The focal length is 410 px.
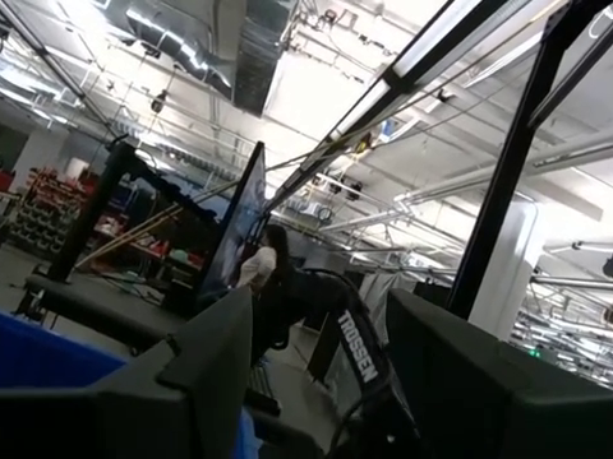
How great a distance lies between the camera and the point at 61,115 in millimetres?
4610

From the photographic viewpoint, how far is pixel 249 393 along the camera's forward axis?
88.8 centimetres

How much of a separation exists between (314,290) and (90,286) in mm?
709

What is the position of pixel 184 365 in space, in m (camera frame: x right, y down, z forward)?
(-0.019, 0.021, 0.064)

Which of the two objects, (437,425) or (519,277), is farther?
(519,277)

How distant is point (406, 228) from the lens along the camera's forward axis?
5.241 metres

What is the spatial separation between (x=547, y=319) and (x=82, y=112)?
601.8 cm

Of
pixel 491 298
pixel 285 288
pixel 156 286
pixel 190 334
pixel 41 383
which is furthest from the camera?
pixel 491 298

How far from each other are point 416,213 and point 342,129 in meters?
2.526

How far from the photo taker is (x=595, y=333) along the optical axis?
4.979m

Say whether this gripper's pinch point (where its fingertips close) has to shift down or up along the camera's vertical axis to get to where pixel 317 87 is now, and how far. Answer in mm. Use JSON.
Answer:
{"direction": "up", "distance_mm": 1207}

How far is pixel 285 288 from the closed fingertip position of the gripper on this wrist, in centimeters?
51.7

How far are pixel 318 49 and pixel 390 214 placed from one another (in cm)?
252.5

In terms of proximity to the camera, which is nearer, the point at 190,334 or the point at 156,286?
the point at 190,334

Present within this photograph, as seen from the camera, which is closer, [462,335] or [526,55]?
[462,335]

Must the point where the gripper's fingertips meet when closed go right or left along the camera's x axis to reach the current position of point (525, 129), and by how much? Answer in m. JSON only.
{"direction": "right", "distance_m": 0.354}

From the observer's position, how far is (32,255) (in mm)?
4146

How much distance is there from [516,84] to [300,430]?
2.694 m

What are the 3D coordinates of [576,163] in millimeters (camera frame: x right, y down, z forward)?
(1912, -466, 3024)

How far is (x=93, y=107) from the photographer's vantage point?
4629 mm

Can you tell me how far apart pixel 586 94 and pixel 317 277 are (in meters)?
2.871

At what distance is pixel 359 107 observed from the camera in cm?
242.6

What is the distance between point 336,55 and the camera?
3.011 meters

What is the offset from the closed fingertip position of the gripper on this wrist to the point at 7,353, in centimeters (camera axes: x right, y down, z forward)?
(-32.9, 11.5, 31.5)

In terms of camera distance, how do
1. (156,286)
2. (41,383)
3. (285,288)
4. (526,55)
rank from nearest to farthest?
1. (41,383)
2. (285,288)
3. (156,286)
4. (526,55)

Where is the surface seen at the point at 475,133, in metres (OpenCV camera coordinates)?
(1.362, -0.779, 3.416)

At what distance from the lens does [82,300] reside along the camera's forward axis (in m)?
0.907
